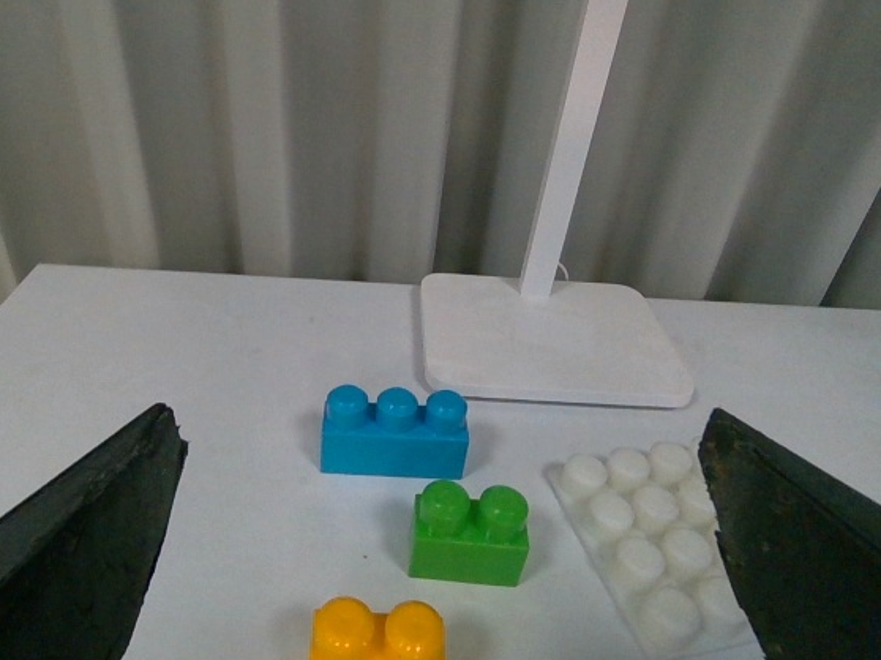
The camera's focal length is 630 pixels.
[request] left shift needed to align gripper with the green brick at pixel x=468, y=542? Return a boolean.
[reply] False
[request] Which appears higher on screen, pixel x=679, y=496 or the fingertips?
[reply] The fingertips
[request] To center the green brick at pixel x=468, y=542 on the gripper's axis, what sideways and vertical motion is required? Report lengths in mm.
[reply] Right: 42 mm, then down: 217 mm
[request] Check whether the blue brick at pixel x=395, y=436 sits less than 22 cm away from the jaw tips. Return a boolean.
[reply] False
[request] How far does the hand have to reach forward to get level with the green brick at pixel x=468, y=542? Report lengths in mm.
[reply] ~158 mm
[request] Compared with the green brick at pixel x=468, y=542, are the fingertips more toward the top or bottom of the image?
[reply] Top
